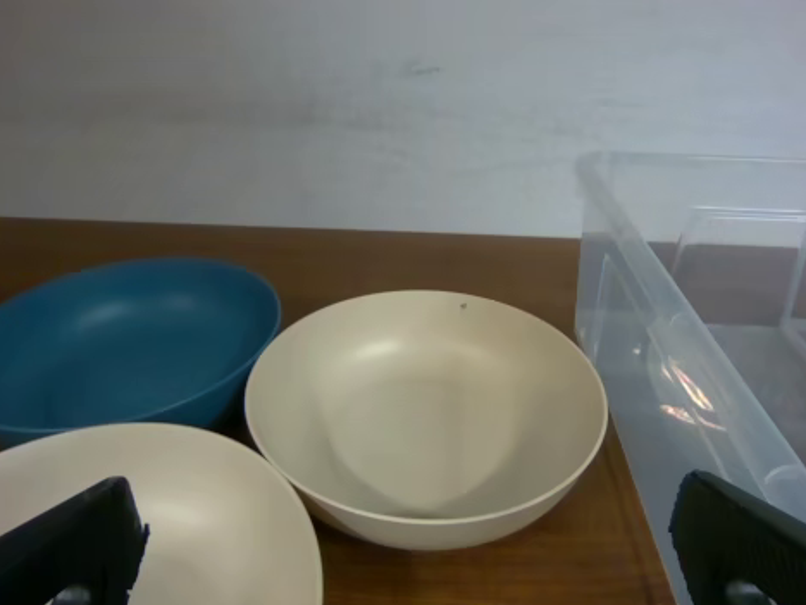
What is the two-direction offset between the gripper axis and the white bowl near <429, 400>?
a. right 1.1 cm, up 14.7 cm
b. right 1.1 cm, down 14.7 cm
b
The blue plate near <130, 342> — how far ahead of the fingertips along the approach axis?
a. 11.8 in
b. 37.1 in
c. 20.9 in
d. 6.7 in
a
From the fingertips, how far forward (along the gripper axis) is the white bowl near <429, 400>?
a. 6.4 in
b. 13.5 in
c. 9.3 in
c
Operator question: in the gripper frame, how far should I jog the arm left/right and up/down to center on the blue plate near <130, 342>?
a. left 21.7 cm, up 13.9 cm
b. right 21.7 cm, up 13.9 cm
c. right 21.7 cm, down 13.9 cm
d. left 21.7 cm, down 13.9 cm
d
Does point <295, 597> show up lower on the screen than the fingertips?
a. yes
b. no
a
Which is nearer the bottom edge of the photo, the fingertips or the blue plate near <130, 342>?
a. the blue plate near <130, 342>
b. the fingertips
b
